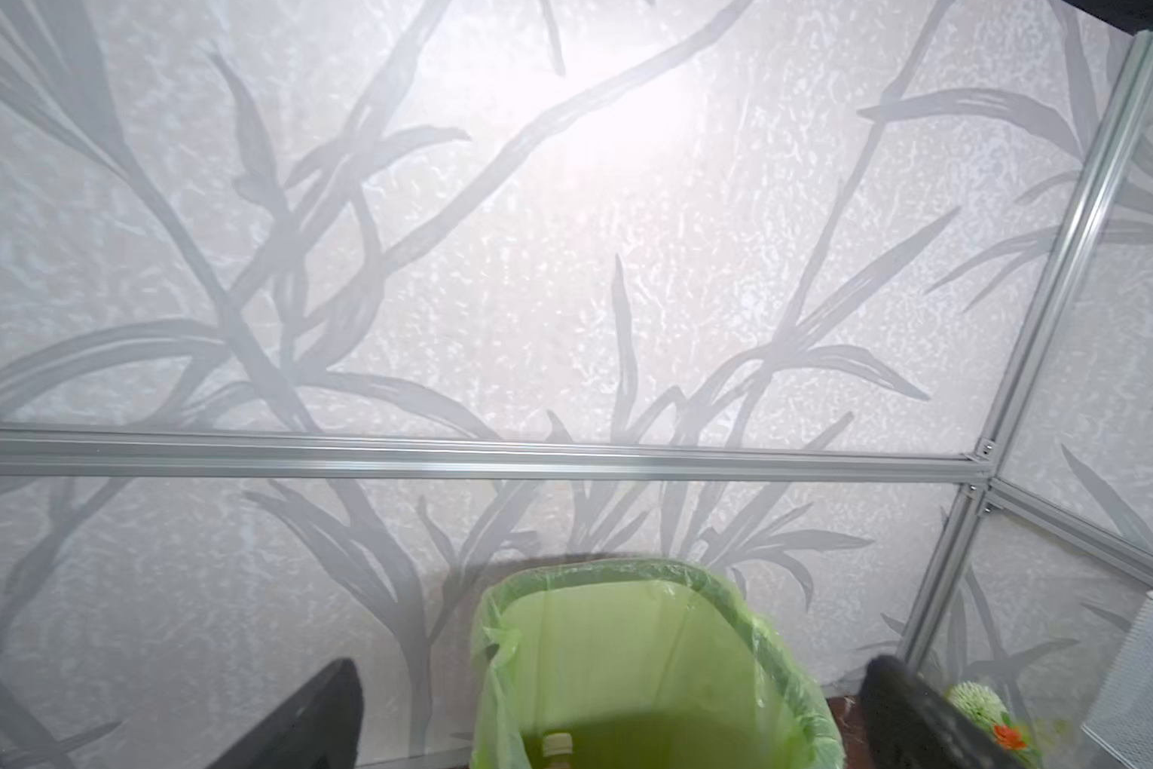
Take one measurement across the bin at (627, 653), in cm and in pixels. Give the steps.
Physical span ≈ 26.2 cm
Opposite edges: (479, 705), (826, 705)
Apparent span = 826 − 479 = 347 px
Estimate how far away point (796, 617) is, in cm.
80.1
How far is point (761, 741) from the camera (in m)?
0.432
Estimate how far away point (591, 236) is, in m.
0.512
